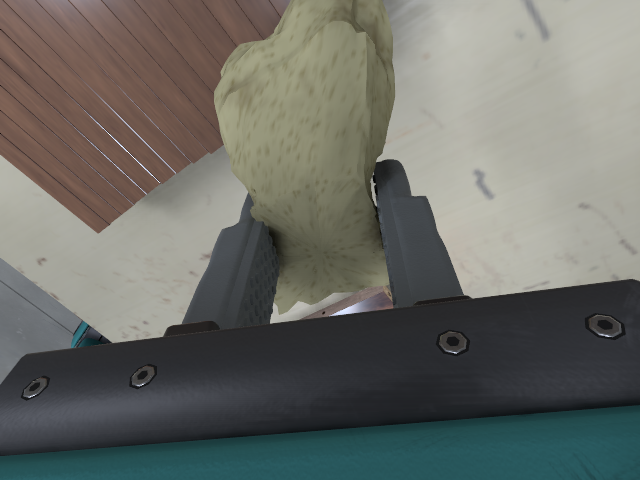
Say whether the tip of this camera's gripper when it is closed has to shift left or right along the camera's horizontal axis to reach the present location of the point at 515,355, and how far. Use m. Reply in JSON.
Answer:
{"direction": "right", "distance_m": 0.024}

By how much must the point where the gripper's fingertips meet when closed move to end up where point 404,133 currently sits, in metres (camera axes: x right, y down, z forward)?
(0.066, -0.069, 0.168)

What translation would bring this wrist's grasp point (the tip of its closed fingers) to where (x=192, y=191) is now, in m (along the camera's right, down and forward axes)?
(-0.120, -0.027, 0.208)

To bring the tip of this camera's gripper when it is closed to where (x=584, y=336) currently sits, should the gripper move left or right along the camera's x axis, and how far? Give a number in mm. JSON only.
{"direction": "right", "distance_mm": 34}

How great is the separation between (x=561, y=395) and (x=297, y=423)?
3.4 cm

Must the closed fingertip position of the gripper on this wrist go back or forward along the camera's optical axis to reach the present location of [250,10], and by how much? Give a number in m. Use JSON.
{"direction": "forward", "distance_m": 0.070}

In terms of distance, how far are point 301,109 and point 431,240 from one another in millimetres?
54

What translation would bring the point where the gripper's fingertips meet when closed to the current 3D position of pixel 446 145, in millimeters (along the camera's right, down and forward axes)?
(101, -60, 173)

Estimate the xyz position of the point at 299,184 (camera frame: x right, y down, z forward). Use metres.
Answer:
(-0.006, -0.017, 0.119)

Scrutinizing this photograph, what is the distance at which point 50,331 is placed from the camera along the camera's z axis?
1.80m

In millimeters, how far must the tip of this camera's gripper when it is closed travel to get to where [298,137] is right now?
38

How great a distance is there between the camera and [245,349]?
0.216 ft

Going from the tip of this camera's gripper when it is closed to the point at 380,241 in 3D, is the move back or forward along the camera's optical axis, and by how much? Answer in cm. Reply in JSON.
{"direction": "back", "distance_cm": 2.1}

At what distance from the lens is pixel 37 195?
370mm

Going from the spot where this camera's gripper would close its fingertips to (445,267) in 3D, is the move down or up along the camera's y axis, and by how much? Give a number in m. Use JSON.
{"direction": "down", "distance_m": 0.024}

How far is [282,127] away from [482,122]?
0.25 meters

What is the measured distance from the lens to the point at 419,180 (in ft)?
1.13

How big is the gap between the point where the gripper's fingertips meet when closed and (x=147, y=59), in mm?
166

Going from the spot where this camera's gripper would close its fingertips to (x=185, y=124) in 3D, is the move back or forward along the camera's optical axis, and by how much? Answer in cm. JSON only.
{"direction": "forward", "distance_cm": 11.0}

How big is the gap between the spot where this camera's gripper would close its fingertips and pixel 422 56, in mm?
191
